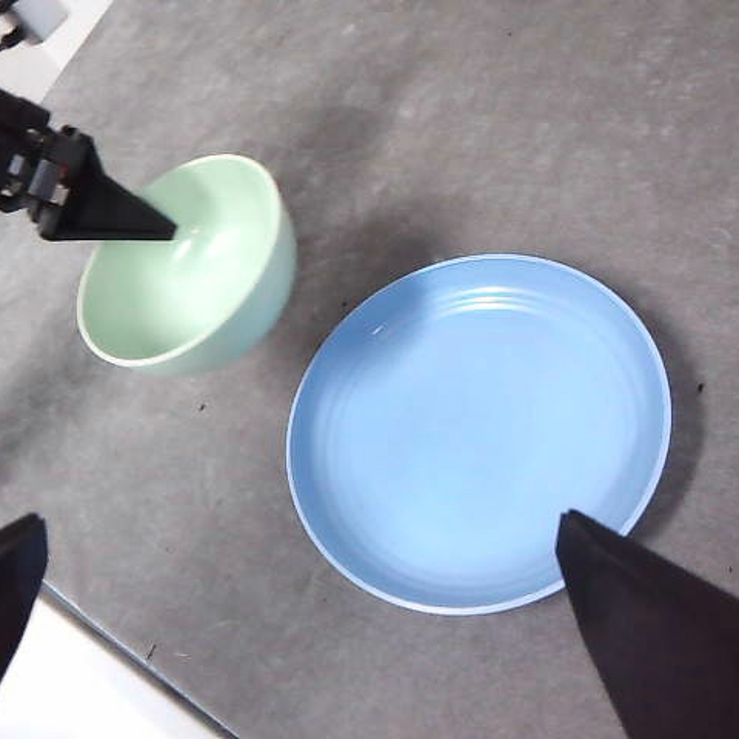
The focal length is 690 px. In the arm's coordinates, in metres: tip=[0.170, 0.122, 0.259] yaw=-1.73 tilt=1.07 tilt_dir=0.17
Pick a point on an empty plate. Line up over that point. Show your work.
Empty plate: at (482, 433)
Spot straight below the gripper: (584, 723)
Gap right in the image: about -0.019 m
Gap up in the image: about 0.137 m
Image right, in the arm's axes = (cos(yaw), sin(yaw)) = (cos(-1.73), sin(-1.73)) = (-0.159, -0.987)
Image up, in the arm's axes = (-sin(yaw), cos(yaw)) = (0.987, -0.159)
Move = gap right * image right + gap up * image up = -0.019 * (-0.159, -0.987) + 0.137 * (0.987, -0.159) = (0.138, -0.003) m
Target = tip + move = (0.170, 0.122) + (0.138, -0.003) = (0.308, 0.119) m
Length of the move = sqrt(0.138^2 + (-0.003)^2) = 0.138 m
Lined up before moving (within 0.02 m)? 0.138 >= 0.02, so no
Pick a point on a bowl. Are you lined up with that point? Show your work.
Bowl: at (190, 270)
Spot straight below the gripper: (584, 723)
Gap right in the image: about -0.166 m
Gap up in the image: about 0.255 m
Image right, in the arm's axes = (cos(yaw), sin(yaw)) = (cos(-1.73), sin(-1.73)) = (-0.159, -0.987)
Image up, in the arm's axes = (-sin(yaw), cos(yaw)) = (0.987, -0.159)
Move = gap right * image right + gap up * image up = -0.166 * (-0.159, -0.987) + 0.255 * (0.987, -0.159) = (0.278, 0.123) m
Target = tip + move = (0.170, 0.122) + (0.278, 0.123) = (0.448, 0.245) m
Length of the move = sqrt(0.278^2 + 0.123^2) = 0.304 m
Lined up (within 0.02 m)? 0.304 >= 0.02, so no
